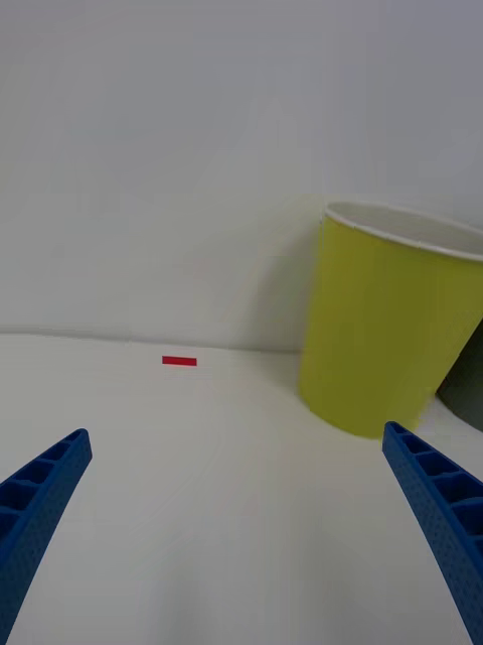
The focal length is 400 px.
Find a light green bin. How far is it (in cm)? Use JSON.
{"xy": [387, 333], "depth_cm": 38.7}
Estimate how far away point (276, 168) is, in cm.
46.9
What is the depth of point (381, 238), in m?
0.349
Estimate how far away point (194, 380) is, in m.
0.499
